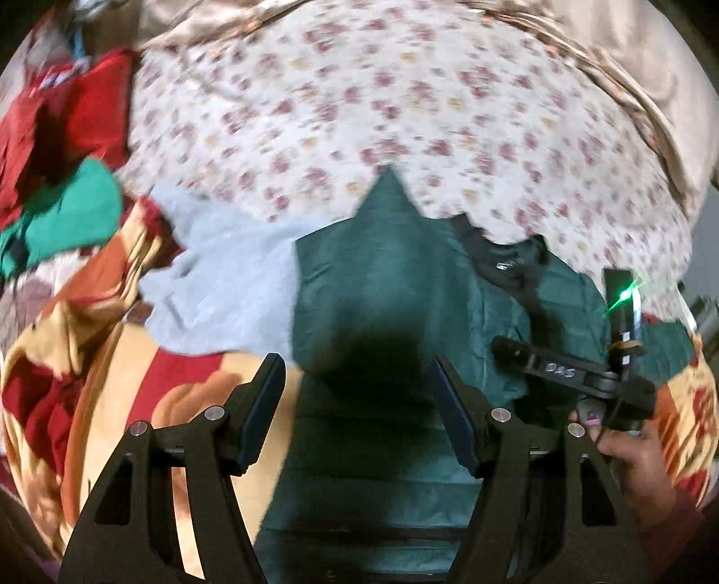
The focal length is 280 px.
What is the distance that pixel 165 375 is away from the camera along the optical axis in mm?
222

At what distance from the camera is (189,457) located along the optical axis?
0.053 m

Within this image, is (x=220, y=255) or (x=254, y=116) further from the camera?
(x=254, y=116)

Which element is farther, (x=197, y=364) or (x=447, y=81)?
(x=447, y=81)

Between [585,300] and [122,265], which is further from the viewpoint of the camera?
[585,300]

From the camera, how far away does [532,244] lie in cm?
35.8

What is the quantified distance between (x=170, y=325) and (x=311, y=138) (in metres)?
0.322

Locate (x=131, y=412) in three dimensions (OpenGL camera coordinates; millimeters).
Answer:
(-212, -111, -180)

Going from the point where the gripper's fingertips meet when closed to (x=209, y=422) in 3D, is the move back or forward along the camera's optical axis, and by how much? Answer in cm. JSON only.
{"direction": "back", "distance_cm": 6.3}

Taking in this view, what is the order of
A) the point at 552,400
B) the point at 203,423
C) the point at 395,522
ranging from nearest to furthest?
the point at 203,423
the point at 395,522
the point at 552,400

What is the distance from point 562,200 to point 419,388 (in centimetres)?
42.0

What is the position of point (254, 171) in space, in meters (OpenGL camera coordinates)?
(-0.153, 0.185, -0.370)

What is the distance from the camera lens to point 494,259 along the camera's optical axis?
12.95 inches

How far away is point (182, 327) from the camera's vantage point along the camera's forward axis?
0.836 feet

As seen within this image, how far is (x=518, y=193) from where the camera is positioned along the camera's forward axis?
1.195 feet

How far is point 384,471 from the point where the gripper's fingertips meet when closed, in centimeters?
10.6

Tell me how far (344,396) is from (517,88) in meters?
0.504

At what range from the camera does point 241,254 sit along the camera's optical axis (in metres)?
0.324

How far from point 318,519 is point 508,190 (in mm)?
467

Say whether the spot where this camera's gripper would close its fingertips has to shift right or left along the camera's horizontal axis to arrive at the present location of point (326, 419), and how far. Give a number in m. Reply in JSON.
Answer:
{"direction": "left", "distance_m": 0.023}

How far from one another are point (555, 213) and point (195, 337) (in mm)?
551

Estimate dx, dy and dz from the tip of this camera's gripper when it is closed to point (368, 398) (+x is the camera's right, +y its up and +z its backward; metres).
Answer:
(0.010, -0.050, -0.085)

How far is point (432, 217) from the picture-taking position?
37.8 cm

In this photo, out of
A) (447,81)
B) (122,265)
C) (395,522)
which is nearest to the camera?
(395,522)

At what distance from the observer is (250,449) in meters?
0.070

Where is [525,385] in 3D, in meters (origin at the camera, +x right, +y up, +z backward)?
(0.175, -0.094, -0.238)

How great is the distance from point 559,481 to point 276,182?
428 millimetres
